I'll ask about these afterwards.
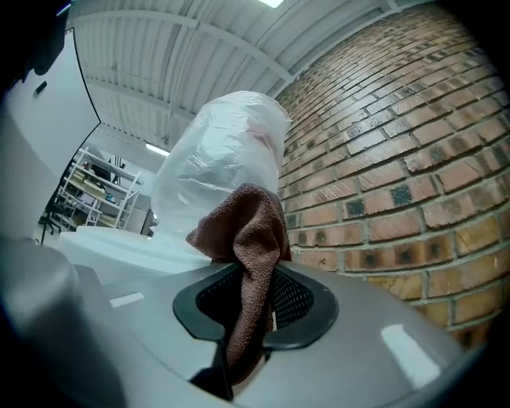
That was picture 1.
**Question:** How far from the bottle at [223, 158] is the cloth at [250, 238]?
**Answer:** Somewhere around 0.116 metres.

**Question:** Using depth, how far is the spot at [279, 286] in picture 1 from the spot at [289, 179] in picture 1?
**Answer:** I get 0.440 metres.

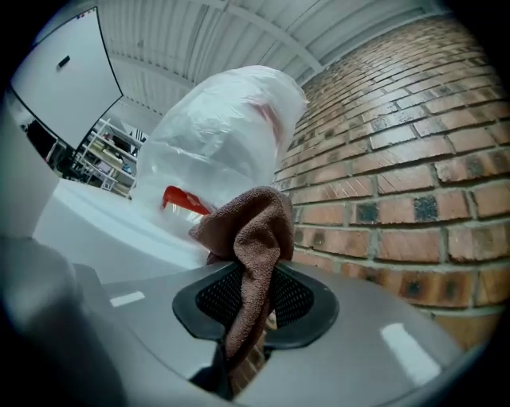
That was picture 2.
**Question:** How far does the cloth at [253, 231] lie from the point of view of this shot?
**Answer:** The cloth at [253, 231] sits about 0.094 metres away.

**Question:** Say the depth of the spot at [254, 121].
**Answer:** About 0.148 metres.

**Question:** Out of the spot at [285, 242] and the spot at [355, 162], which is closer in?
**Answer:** The spot at [285, 242] is closer to the camera.

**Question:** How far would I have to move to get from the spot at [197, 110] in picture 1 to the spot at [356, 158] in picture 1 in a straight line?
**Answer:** About 2.623 metres.

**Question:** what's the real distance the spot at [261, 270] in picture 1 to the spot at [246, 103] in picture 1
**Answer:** I get 0.316 metres.

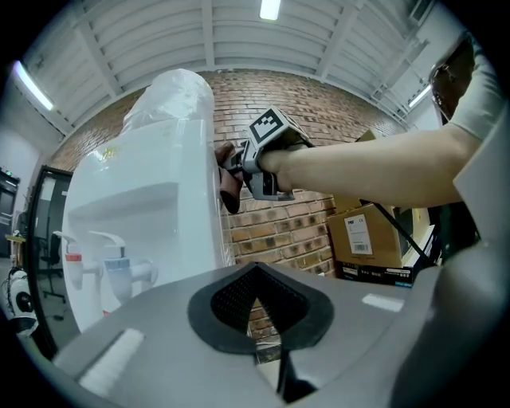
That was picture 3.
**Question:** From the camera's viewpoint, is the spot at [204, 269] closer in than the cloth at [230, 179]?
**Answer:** yes

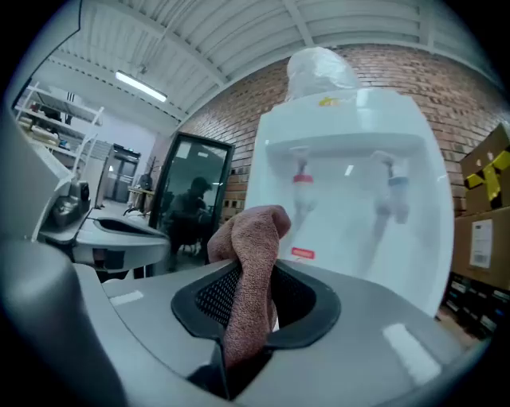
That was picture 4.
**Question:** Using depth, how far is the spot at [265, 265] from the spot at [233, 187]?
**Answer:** Close to 0.772 metres.

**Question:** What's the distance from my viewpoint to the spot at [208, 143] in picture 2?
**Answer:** It's roughly 0.118 metres from the lens.

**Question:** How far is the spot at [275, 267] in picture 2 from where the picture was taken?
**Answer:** Maybe 0.089 metres.

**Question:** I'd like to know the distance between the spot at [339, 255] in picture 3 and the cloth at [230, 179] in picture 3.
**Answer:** I'd say 0.589 metres.

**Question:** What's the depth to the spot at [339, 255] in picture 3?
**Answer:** Close to 0.476 metres.

